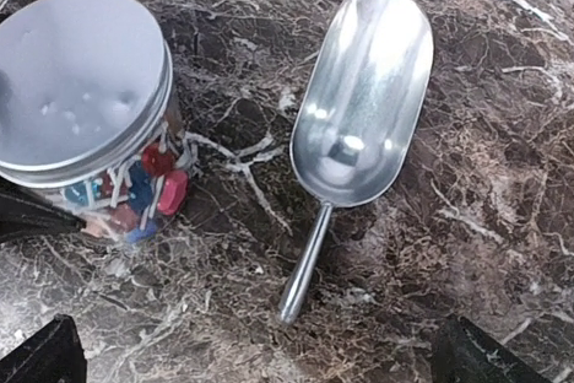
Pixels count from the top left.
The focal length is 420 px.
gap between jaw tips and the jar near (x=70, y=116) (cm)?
9.8 centimeters
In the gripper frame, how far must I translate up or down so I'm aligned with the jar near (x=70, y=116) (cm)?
up: 3.3 centimeters
